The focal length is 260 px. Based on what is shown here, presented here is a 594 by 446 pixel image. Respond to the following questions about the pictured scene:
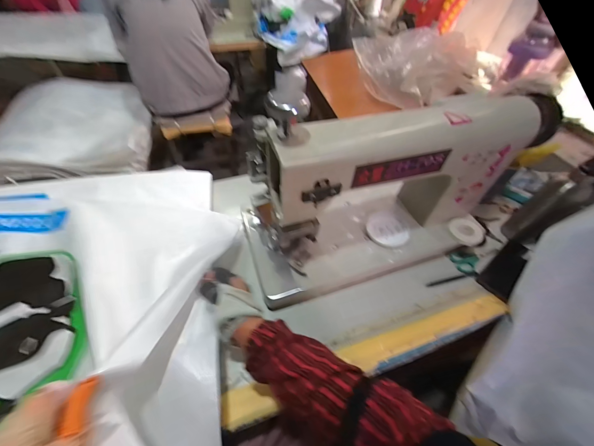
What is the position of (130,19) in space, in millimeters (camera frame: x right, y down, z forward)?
(-667, -813, 1050)

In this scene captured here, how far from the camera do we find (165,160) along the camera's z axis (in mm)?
1565

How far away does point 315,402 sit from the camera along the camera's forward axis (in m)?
0.30

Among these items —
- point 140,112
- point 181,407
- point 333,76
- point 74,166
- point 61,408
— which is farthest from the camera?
point 333,76

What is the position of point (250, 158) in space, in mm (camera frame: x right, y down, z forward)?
(-82, -112, 459)

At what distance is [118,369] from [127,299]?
5.76 inches

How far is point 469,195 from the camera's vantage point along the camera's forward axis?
0.54 metres

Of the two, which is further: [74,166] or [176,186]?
[74,166]

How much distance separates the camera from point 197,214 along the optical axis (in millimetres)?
583

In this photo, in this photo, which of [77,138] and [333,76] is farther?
[333,76]

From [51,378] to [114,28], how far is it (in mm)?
1426

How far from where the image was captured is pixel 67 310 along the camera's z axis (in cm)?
42.1

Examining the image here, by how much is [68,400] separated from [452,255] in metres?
0.66

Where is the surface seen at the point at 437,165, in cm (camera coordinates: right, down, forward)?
(22.4, -9.2, 41.7)

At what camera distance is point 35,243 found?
1.729ft

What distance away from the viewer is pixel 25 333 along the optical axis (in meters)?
0.40

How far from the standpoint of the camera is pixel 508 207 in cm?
72.9

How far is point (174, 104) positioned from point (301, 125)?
43.87 inches

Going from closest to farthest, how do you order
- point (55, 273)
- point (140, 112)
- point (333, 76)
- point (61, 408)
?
point (61, 408) → point (55, 273) → point (140, 112) → point (333, 76)

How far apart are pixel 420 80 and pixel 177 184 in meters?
0.87

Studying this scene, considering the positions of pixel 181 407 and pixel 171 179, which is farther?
pixel 171 179

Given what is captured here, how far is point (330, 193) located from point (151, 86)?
1219 millimetres

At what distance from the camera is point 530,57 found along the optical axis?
82.1 centimetres
